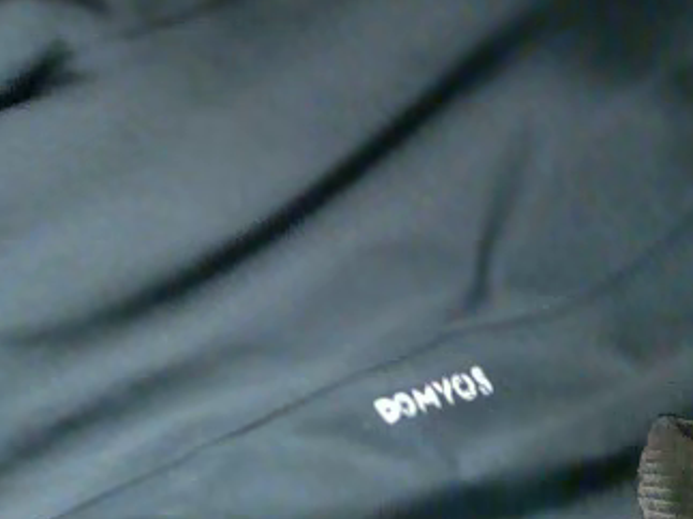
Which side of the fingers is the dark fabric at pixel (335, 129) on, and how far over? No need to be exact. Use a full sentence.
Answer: The lateral move that lines the hand up with the dark fabric at pixel (335, 129) is 10 millimetres to the right.
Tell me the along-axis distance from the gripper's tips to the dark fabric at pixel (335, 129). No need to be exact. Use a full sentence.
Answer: The approach depth from the fingertips to the dark fabric at pixel (335, 129) is about 112 millimetres.
